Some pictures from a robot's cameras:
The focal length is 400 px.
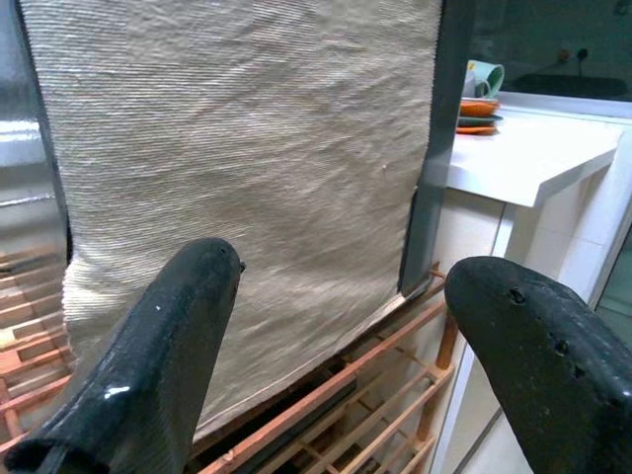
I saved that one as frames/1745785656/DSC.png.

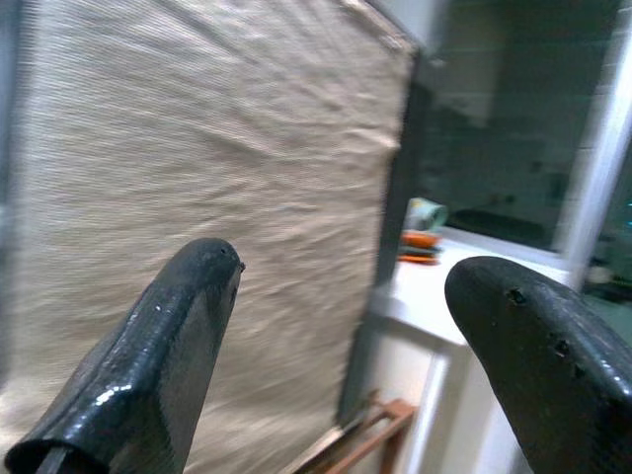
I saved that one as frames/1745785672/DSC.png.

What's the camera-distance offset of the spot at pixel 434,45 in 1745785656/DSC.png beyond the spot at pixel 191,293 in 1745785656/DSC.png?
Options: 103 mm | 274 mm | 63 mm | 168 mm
274 mm
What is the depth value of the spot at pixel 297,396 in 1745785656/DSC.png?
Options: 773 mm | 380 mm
380 mm
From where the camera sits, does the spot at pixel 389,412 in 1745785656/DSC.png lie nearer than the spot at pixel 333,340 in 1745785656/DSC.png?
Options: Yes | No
No
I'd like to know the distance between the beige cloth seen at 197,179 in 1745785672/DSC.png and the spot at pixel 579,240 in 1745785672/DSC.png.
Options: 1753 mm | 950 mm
950 mm
